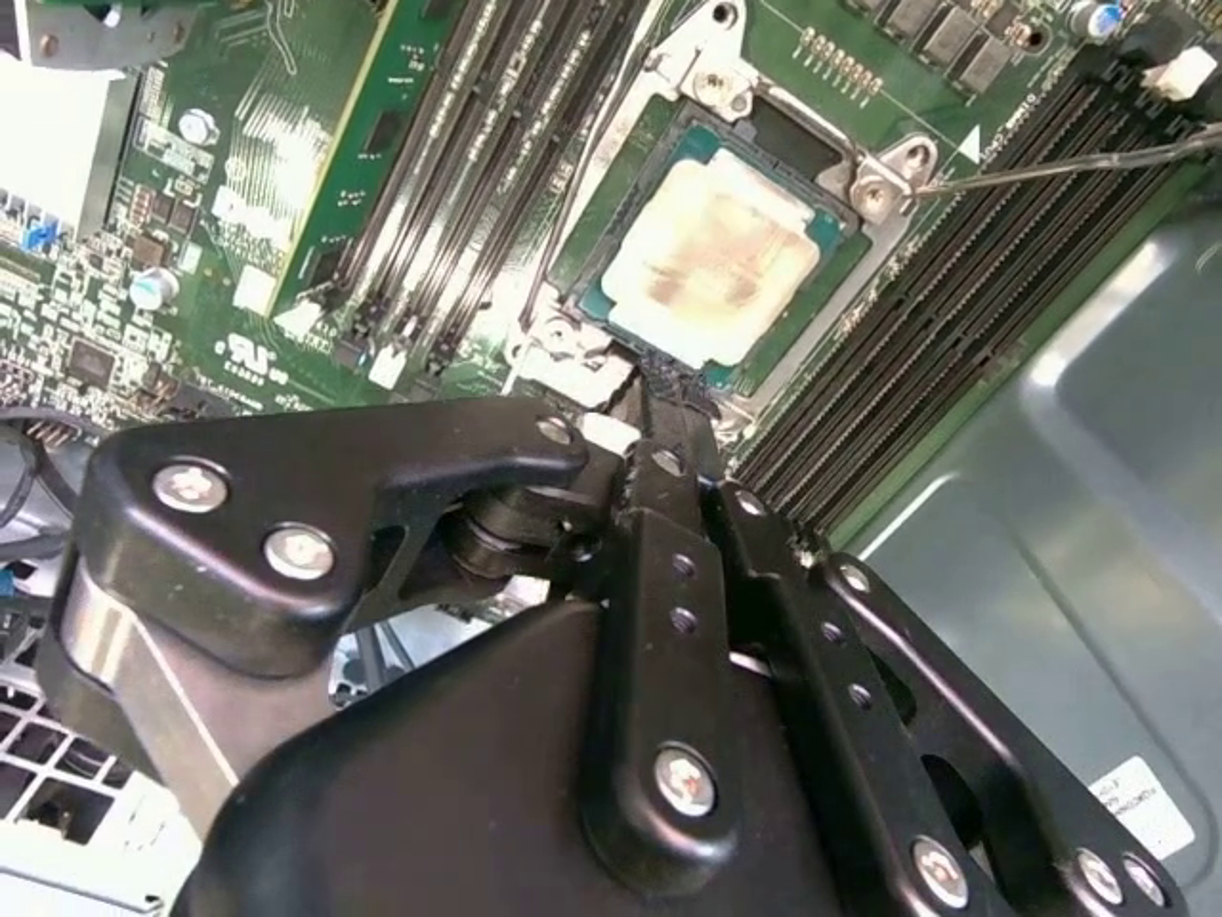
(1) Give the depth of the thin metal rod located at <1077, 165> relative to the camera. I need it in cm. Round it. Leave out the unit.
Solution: 17
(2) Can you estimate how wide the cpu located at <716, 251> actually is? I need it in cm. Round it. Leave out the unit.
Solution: 4
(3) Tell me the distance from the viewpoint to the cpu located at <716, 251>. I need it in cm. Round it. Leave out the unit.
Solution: 18
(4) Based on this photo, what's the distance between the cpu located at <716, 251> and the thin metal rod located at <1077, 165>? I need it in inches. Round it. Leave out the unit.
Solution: 3
